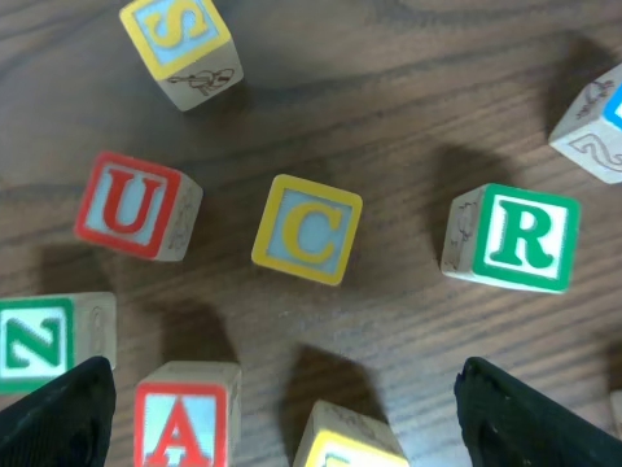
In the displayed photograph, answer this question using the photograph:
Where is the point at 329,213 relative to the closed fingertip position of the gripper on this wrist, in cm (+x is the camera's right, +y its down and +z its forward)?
(1.3, -4.0, 3.9)

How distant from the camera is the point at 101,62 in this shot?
6.66 inches

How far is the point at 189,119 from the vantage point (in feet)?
0.549

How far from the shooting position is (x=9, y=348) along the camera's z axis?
0.129m

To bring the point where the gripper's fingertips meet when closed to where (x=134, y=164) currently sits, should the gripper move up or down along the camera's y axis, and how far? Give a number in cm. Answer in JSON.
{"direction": "up", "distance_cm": 5.7}

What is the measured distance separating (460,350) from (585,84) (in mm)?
115

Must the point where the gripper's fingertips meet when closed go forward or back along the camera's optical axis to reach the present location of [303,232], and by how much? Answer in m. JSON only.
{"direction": "forward", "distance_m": 0.039}

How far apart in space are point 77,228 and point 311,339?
0.092 m

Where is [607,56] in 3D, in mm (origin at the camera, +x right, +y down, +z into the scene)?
(116, -70, 172)

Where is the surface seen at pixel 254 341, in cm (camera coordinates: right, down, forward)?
(-2.2, 4.1, 16.0)

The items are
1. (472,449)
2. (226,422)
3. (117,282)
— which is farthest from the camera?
(117,282)

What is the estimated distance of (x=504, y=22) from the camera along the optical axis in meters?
0.173

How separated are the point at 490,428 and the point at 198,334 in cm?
11.1

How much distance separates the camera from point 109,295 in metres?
0.155

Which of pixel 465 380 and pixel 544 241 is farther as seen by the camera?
pixel 544 241

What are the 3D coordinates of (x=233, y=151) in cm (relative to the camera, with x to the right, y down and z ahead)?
(-3.1, -3.3, 16.6)

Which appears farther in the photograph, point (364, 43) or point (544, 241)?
point (364, 43)

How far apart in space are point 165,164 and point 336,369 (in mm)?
104

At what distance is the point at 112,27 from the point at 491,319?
192mm

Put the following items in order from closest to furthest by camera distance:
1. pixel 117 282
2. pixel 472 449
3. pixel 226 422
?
pixel 472 449, pixel 226 422, pixel 117 282

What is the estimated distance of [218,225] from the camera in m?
0.164

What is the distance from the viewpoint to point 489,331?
0.162 m

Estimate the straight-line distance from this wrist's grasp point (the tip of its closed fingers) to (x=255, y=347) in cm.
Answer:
6.7

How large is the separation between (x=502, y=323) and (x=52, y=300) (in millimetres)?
159

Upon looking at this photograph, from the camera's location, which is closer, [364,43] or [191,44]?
[191,44]

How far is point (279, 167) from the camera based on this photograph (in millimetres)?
166

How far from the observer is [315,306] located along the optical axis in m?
0.162
